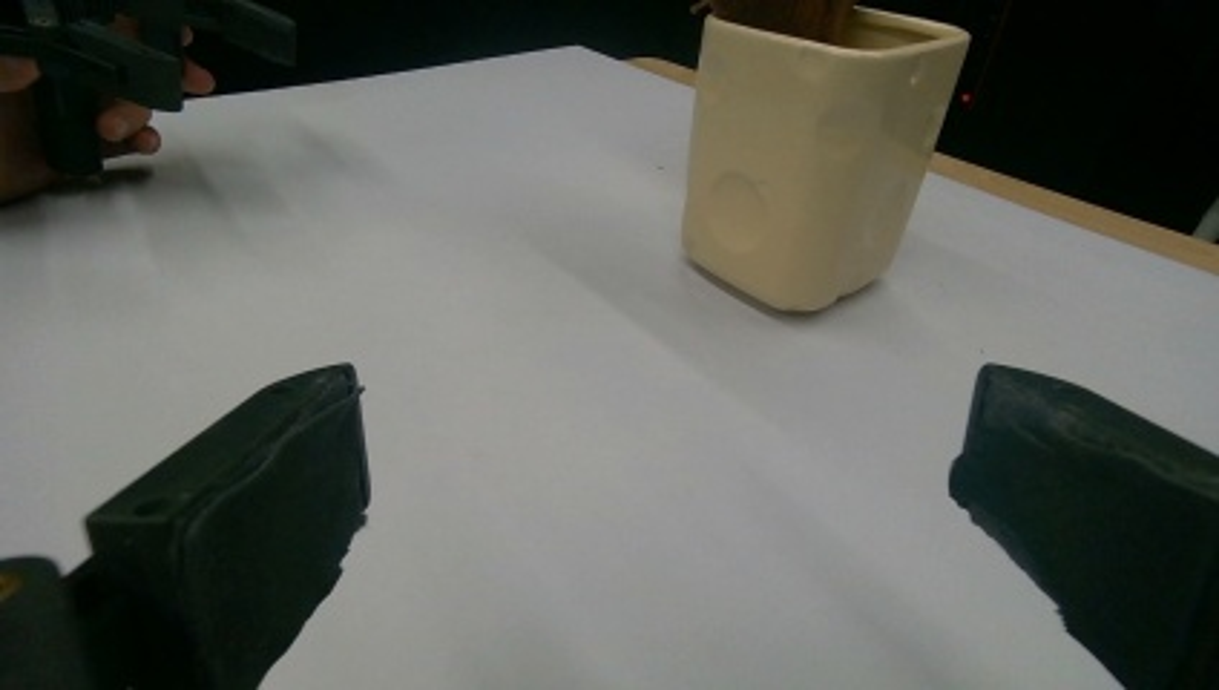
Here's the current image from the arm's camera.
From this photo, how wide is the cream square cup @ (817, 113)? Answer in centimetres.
9.5 centimetres

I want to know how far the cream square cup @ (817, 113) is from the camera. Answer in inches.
8.5 inches

